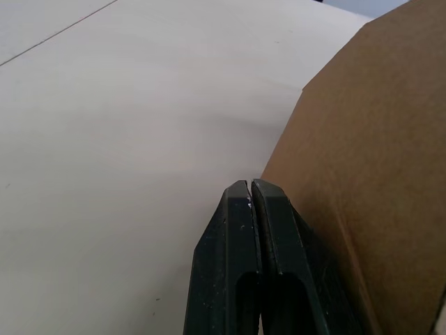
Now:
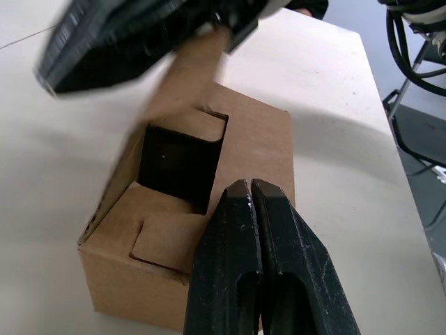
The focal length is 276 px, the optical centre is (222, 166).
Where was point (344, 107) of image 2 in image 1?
hidden
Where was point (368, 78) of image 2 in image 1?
hidden
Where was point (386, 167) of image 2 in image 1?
out of view
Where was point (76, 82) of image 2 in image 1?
moved
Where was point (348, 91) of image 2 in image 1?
hidden
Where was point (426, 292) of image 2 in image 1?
out of view
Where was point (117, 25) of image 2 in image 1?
moved
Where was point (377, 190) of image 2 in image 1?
out of view
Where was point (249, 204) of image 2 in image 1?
on the gripper
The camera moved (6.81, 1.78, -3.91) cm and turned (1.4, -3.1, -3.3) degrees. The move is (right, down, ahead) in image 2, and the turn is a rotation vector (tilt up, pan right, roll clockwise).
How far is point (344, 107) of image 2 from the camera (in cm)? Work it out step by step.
In image 1: hidden, so can't triangulate
Depth ≈ 33.2 cm
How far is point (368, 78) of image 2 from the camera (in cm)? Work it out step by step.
In image 1: hidden, so can't triangulate
Depth ≈ 42.0 cm
